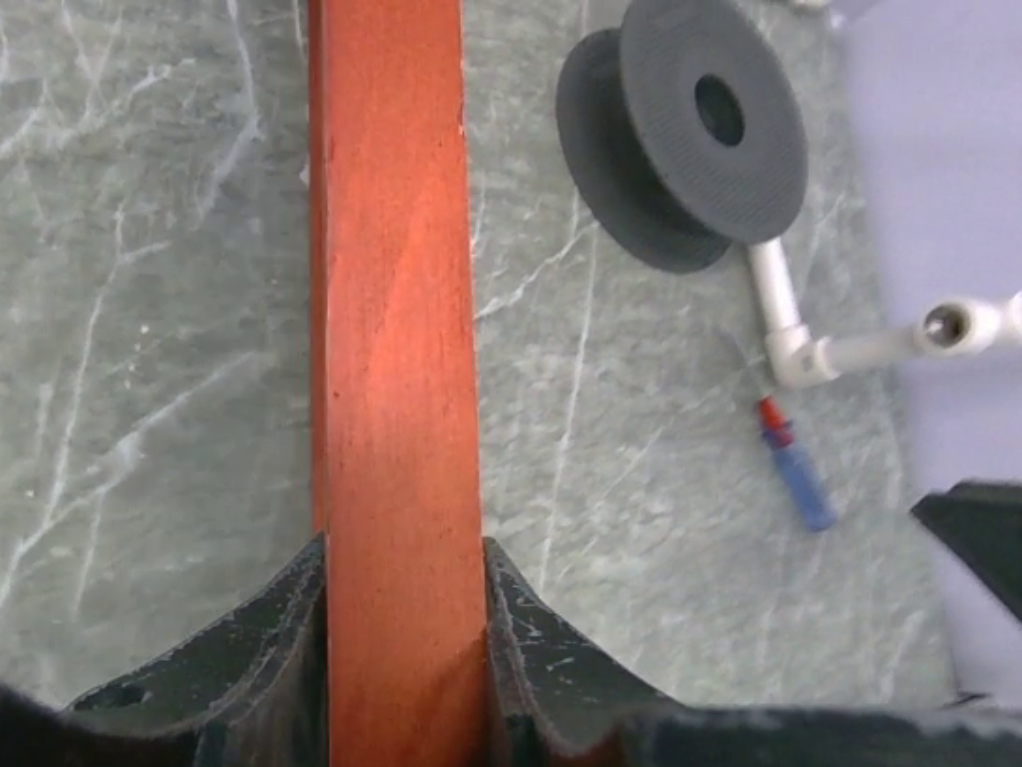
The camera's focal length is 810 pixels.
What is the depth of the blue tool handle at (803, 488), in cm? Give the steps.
Real span ≈ 7.9 cm
Edge pixels: (782, 445), (824, 529)
Span in pixels = √((824 - 782)² + (529 - 445)²) = 94 px
Distance = focal length · real span / span in pixels = 810 · 7.9 / 94 = 68.1 cm
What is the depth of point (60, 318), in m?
0.38
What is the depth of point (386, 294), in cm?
11.0
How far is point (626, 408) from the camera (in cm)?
56.8
